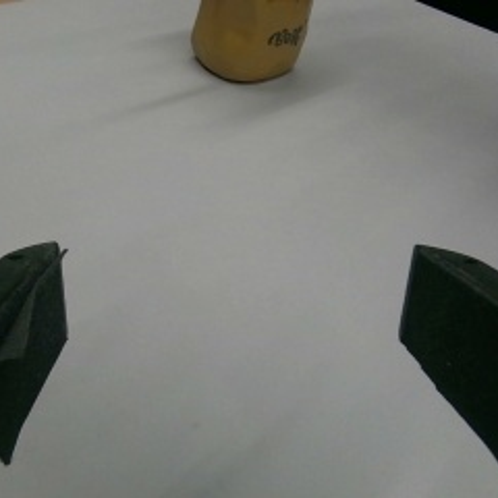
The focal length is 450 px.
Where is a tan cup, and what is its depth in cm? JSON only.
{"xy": [252, 36], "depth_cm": 30.1}
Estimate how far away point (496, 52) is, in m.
0.443
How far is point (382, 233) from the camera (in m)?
0.237
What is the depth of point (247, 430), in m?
0.156
